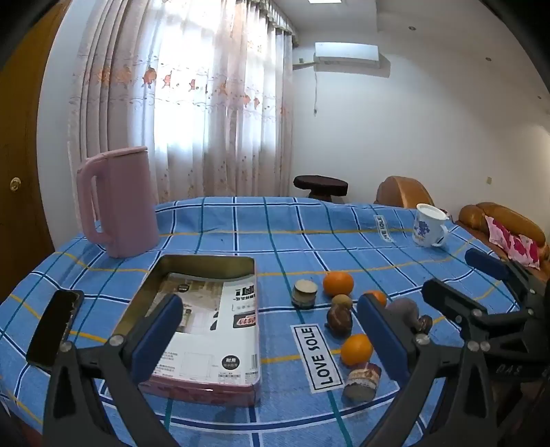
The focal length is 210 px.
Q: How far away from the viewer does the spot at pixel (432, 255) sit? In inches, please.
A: 16.3 in
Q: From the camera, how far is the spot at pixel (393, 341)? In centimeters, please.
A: 6.7 cm
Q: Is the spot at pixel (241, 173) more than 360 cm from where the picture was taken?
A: no
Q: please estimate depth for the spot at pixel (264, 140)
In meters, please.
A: 2.030 m
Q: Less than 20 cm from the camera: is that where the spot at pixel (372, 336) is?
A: yes
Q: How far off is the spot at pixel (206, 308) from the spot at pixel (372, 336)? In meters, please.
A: 0.227 m
